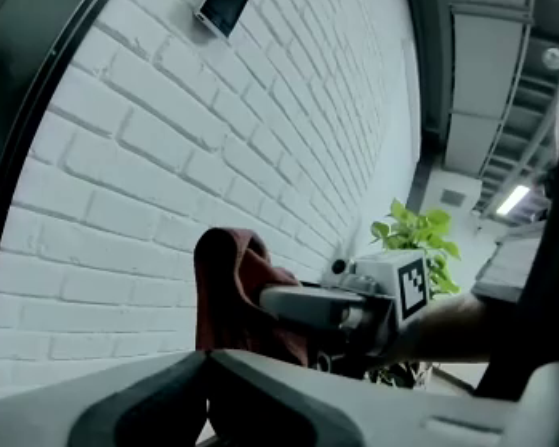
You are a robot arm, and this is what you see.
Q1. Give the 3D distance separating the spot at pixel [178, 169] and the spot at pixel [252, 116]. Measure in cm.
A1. roughly 20.9 cm

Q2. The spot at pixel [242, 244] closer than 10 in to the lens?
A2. Yes.

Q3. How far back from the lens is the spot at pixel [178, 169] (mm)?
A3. I'd estimate 379 mm.

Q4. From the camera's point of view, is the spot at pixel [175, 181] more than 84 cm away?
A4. No.

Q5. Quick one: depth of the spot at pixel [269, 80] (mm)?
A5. Estimated at 508 mm.

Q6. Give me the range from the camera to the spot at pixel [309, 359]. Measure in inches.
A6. I'd estimate 8.4 in.

